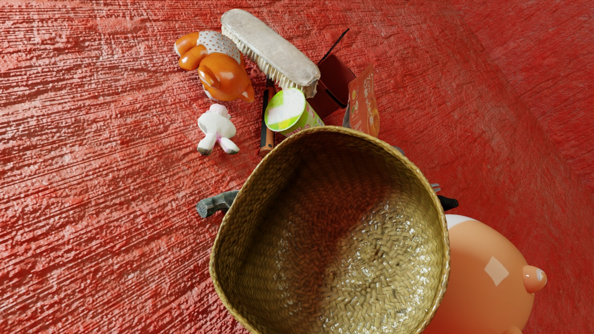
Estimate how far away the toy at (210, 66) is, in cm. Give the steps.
Edges: (175, 42), (253, 99)
Real size ~ 19.6 cm
Apparent size = sqrt((253 - 175)**2 + (99 - 42)**2) = 97 px
Focal length ~ 430 px
Depth = focal length * real size / apparent size = 430 * 19.6 / 97 = 86.9 cm
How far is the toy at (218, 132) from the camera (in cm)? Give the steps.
Edges: (210, 105), (210, 153)
Real size ~ 8.9 cm
Apparent size = 153 - 105 = 48 px
Depth = focal length * real size / apparent size = 430 * 8.9 / 48 = 79.7 cm
